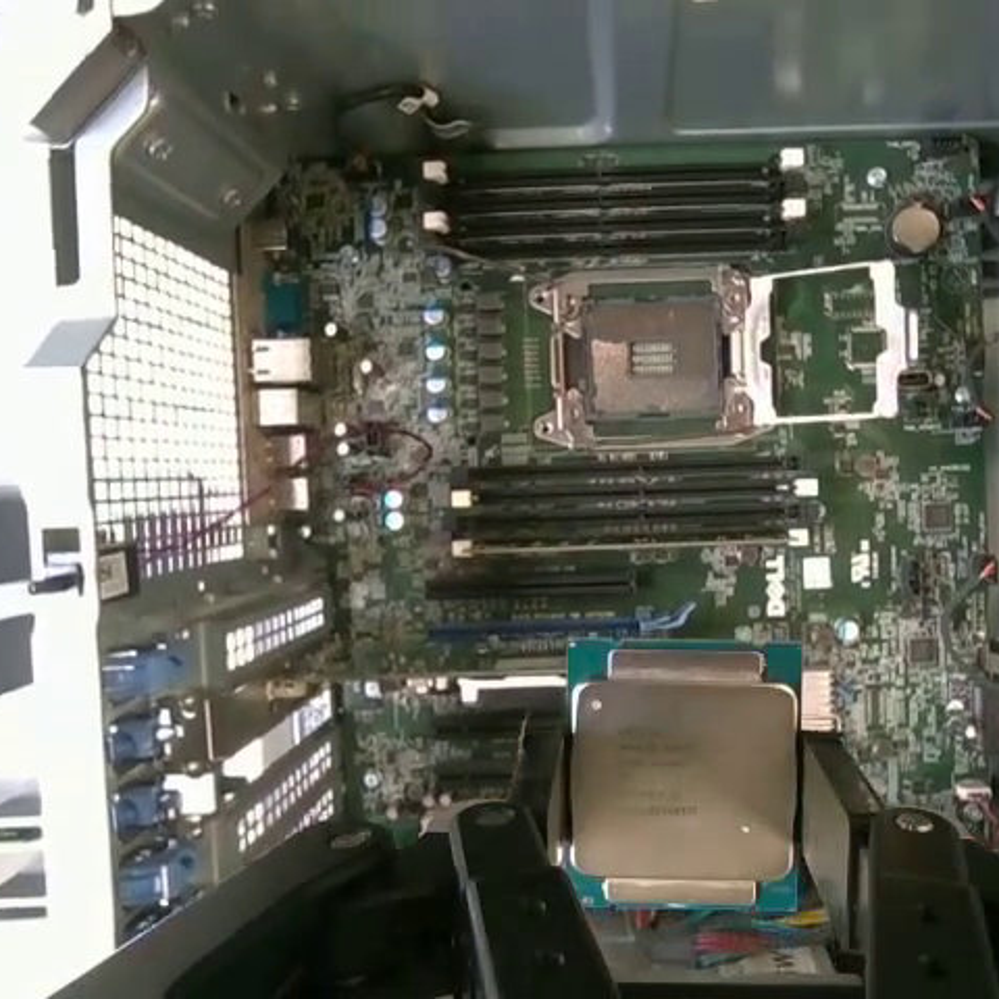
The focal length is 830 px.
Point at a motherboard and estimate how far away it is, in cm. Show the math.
Pixel: (644, 394)
Edges: (317, 496), (982, 470)
Size in pixels = √((982 − 317)² + (496 − 470)²) = 666 px
Real size ≈ 28.8 cm
Distance from the camera = focal length × real size / size in pixels = 830 × 28.8 / 666 = 35.9 cm
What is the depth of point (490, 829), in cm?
10.8
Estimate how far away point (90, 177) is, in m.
0.22
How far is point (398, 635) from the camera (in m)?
0.36
